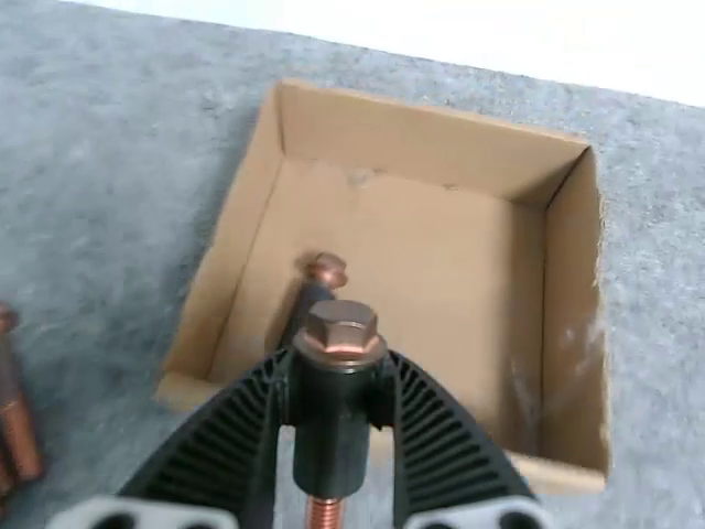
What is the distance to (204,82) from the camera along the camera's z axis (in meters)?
0.311

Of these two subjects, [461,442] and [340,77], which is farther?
[340,77]

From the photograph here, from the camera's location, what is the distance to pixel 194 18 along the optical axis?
1.113ft

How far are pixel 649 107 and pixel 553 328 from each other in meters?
0.208

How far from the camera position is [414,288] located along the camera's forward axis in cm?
25.1

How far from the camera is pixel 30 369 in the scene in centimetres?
21.2

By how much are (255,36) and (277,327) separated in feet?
0.703

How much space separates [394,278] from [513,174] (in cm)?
8.6

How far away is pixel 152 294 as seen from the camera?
0.236m

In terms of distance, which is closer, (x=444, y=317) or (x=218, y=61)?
(x=444, y=317)

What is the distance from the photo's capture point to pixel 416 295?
0.249 m

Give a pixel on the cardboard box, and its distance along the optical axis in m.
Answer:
(429, 165), 0.272 m

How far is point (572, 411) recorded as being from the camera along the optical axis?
0.195 m

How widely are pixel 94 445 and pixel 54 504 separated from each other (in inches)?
0.94

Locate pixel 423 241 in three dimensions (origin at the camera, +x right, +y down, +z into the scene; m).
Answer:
(0.031, -0.012, 0.265)

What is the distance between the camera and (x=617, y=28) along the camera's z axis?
316 mm

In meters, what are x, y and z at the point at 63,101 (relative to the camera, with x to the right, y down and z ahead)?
(-0.177, -0.095, 0.291)

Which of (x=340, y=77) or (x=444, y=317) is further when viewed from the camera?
(x=340, y=77)
